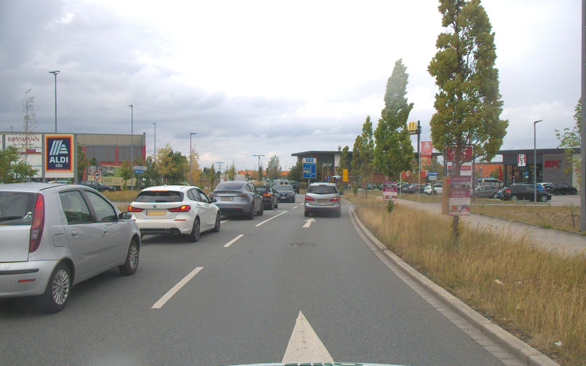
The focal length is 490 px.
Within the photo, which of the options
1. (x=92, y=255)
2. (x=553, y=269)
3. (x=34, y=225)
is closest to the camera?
(x=34, y=225)

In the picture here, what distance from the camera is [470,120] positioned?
10.7 m

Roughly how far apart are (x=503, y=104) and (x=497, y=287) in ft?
17.7

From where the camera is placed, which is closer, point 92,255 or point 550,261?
point 92,255

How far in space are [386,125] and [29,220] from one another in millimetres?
17875

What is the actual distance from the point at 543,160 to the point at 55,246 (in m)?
82.8

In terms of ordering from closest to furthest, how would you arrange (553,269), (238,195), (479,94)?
(553,269)
(479,94)
(238,195)

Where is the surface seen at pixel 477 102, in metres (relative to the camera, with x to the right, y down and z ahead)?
(3.93, -1.61, 10.76)

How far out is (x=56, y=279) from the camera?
18.5ft

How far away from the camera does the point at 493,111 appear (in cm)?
1062

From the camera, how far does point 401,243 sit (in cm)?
1150

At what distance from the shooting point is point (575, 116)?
894 inches

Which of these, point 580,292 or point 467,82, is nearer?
point 580,292

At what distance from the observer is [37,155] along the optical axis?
33.2 metres

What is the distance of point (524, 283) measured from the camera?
6.75 m

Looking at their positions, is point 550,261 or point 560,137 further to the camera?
point 560,137

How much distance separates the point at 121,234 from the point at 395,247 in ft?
19.5

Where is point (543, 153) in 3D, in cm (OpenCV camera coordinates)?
(3846, -395, 7713)

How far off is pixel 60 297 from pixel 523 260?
22.7ft

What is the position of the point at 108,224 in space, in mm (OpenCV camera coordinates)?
(-2745, 610, 7150)

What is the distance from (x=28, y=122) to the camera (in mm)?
29123

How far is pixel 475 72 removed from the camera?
11.3m

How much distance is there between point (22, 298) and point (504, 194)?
44.8 m
